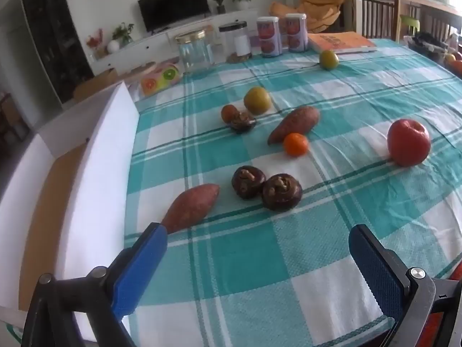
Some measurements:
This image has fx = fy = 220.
Operator: Would a robot that believes the green fruit at column 256, row 101 is further left than the book at column 343, row 43 in this view be mistaken?
Robot: no
Operator: If the camera fired its flash, would the green fruit at column 256, row 101 catch less of that light than the book at column 343, row 43?
Robot: no
Operator: Which way would a fan aimed from the red apple at column 407, row 137 at the green fruit at column 256, row 101 push the air, left or right as seen by the camera?
Robot: left
Operator: If a function returns true when its first argument is nearer the camera, does `check(the green fruit at column 256, row 101, the book at column 343, row 43)` return true?
Robot: yes
Operator: Should a planner that only sees the left half of the picture be able to grasp the red apple at column 407, row 137?
Robot: no
